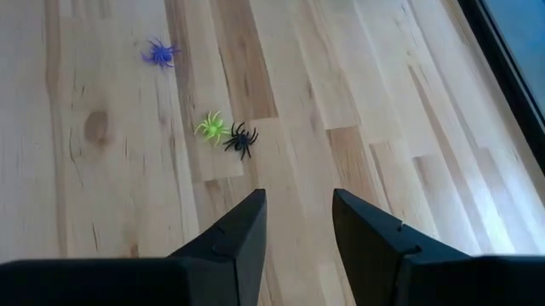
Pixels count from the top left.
Centring the purple spider at 162,54 horizontally in the photo means moving it to the right.
To align with the gripper, the tiny black plastic spider at 241,140 must be shifted in the image frame to the right.
the on-screen vertical direction for getting the yellow-green plastic spider at 215,130 to the purple spider at 162,54 is up
Vertical direction in the photo, the tiny black plastic spider at 241,140 to the purple spider at 162,54: up.
To line up with the yellow-green plastic spider at 215,130, the gripper should sidestep left.
